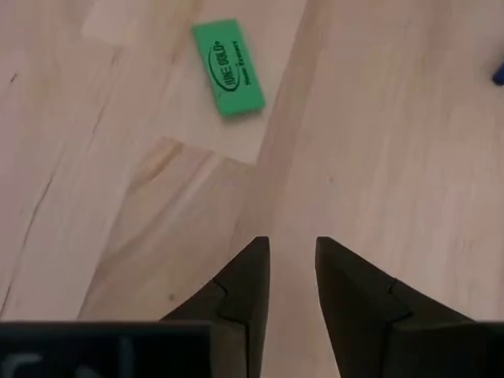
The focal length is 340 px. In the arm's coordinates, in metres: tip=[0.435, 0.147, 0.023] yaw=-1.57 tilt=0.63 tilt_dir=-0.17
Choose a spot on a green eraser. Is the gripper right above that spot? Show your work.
Green eraser: pixel (228, 67)
Where the gripper would land: (282, 257)
Gap right in the picture: about -0.025 m
Gap up in the picture: about 0.082 m
Picture right, in the arm's axes = (cos(yaw), sin(yaw)) = (cos(-1.57), sin(-1.57)) = (0.001, -1.000)
Picture up, in the arm's axes = (-sin(yaw), cos(yaw)) = (1.000, 0.001)
Move = gap right * picture right + gap up * picture up = -0.025 * (0.001, -1.000) + 0.082 * (1.000, 0.001) = (0.082, 0.025) m
Goal = tip + move = (0.435, 0.147) + (0.082, 0.025) = (0.517, 0.172) m
Distance to move = sqrt(0.082^2 + 0.025^2) = 0.086 m
Lined up (within 0.02 m)? 0.086 >= 0.02, so no
